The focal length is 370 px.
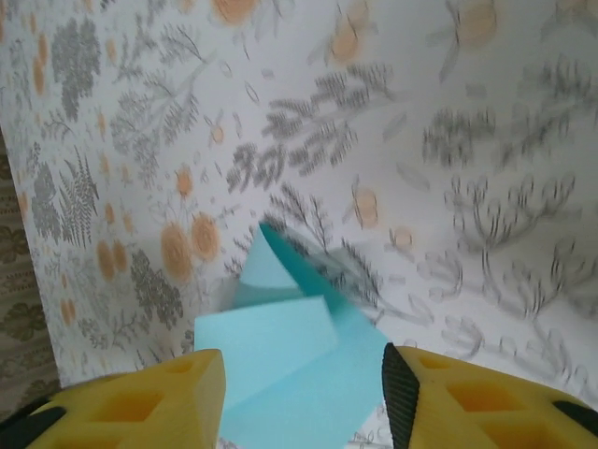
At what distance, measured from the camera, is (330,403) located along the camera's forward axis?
172 millimetres

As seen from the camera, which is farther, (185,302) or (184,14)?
(185,302)

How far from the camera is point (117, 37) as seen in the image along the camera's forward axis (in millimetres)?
263

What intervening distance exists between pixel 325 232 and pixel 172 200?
131 mm

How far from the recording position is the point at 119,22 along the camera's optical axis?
257 millimetres

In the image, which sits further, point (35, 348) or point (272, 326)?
point (35, 348)

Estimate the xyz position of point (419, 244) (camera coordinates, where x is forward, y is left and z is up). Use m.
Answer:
(0.129, -0.042, -0.007)

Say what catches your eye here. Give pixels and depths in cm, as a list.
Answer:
- plane [281, 366]: 17.6 cm

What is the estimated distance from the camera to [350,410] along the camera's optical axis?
0.537 ft

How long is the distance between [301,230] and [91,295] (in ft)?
1.13

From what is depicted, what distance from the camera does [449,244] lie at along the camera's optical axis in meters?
0.12

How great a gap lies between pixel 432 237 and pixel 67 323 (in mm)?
547

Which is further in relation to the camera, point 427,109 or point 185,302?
point 185,302

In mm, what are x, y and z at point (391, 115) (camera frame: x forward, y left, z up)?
(128, -31, 38)

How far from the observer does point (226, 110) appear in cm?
19.1

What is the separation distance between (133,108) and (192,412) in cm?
25.1

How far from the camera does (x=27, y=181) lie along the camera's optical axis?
20.94 inches

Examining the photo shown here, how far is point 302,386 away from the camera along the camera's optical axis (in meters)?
0.18
